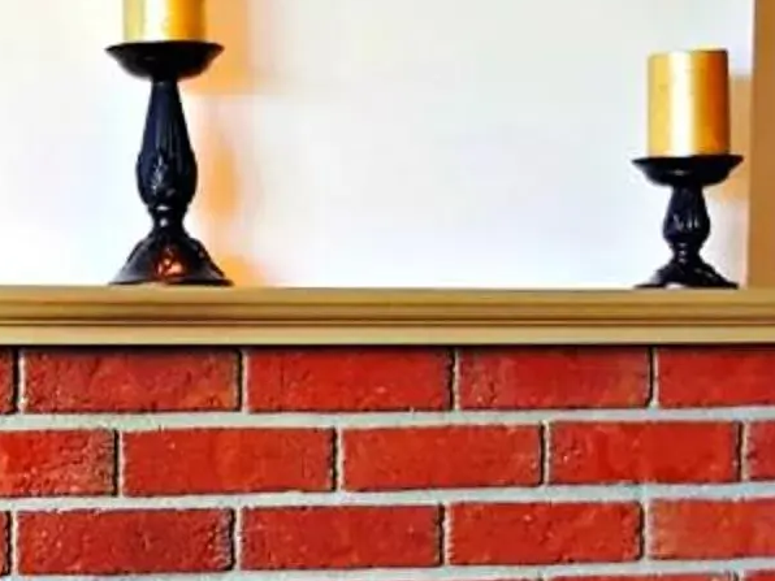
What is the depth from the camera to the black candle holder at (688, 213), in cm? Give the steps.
Edges: (694, 154), (695, 291)
Actual span parallel to the image plane ≈ 12.0 cm
Apparent span = √((695 − 694)² + (291 − 154)²) = 137 px
Focal length ≈ 2730 px
Depth = focal length × actual span / apparent span = 2730 × 12.0 / 137 = 239.1 cm
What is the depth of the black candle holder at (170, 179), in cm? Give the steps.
Edges: (167, 41), (173, 285)
Actual span parallel to the image plane ≈ 19.9 cm
Apparent span = √((173 − 167)² + (285 − 41)²) = 244 px
Depth = focal length × actual span / apparent span = 2730 × 19.9 / 244 = 222.7 cm
